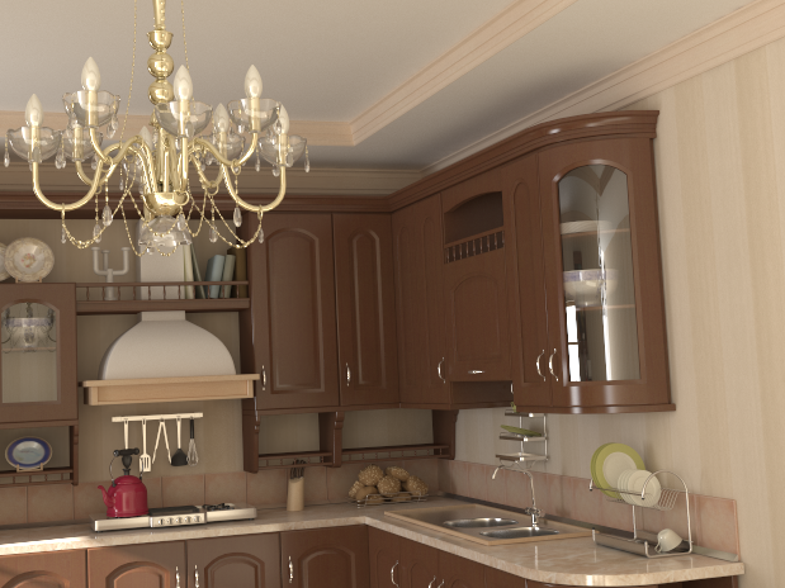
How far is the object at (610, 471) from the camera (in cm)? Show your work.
Opposite edges: (629, 446), (598, 488)
Real size ≈ 18.1 cm
Size in the image = √((629 − 598)² + (488 − 446)²) = 52 px
Focal length ≈ 1120 px
Depth = focal length × real size / size in the image = 1120 × 18.1 / 52 = 389.8 cm
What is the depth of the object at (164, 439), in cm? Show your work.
Opposite edges: (161, 419), (171, 465)
Real size ≈ 22.1 cm
Size in the image = √((171 − 161)² + (465 − 419)²) = 47 px
Depth = focal length × real size / size in the image = 1120 × 22.1 / 47 = 526.6 cm
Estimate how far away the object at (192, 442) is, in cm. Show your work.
Opposite edges: (190, 420), (196, 465)
Real size ≈ 21.5 cm
Size in the image = √((196 − 190)² + (465 − 420)²) = 45 px
Depth = focal length × real size / size in the image = 1120 × 21.5 / 45 = 535.1 cm
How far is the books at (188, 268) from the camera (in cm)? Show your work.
Opposite edges: (188, 244), (190, 299)
Real size ≈ 26.1 cm
Size in the image = √((190 − 188)² + (299 − 244)²) = 55 px
Depth = focal length × real size / size in the image = 1120 × 26.1 / 55 = 531.5 cm
